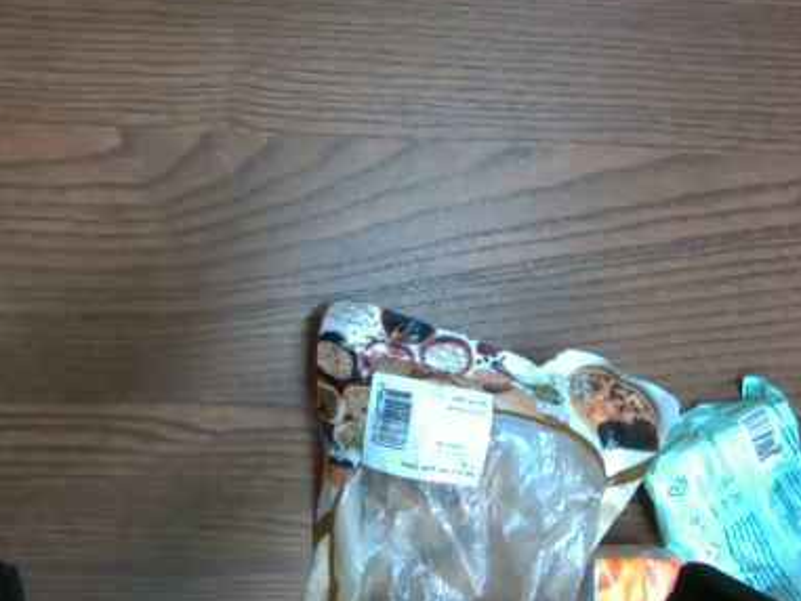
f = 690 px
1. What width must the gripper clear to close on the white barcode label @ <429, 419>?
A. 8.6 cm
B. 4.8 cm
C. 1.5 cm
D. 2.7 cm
B
